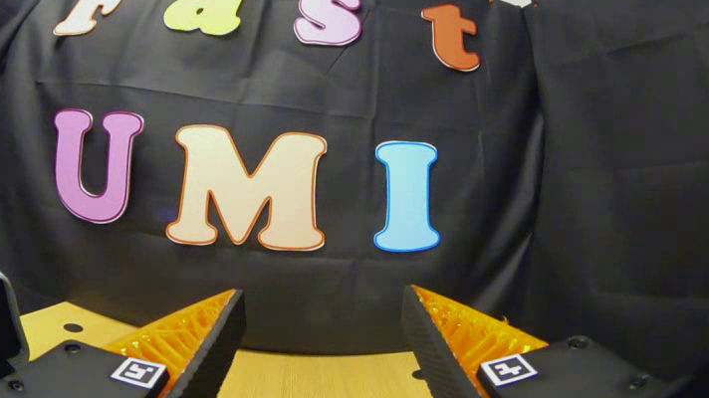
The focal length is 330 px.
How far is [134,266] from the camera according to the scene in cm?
60.7

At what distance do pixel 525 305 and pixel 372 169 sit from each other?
0.731 m

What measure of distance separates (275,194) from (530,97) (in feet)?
2.955

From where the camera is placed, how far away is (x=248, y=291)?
2.242 feet

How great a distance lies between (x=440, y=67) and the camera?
83.9 cm

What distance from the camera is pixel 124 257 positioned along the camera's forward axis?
1.970ft

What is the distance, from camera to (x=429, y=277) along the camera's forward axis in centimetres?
78.5

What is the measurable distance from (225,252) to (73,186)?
0.438m

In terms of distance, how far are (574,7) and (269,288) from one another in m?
1.415

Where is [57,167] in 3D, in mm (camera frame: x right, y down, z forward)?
(-749, -50, 540)

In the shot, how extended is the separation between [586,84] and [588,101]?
7.2 cm

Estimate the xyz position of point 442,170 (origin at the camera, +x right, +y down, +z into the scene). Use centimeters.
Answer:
(23.2, -7.9, 81.1)

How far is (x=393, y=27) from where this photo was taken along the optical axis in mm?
810

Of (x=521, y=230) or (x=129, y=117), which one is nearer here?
(x=129, y=117)

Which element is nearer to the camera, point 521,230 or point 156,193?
point 156,193

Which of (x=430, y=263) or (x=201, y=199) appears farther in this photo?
(x=430, y=263)

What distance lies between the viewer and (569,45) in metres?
0.803

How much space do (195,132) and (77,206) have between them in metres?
0.386

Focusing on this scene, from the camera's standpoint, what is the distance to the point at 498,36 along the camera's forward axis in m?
0.917

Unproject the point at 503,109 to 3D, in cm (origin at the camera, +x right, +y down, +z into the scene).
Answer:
(47.4, -29.6, 88.4)

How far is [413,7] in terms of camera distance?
0.836 metres
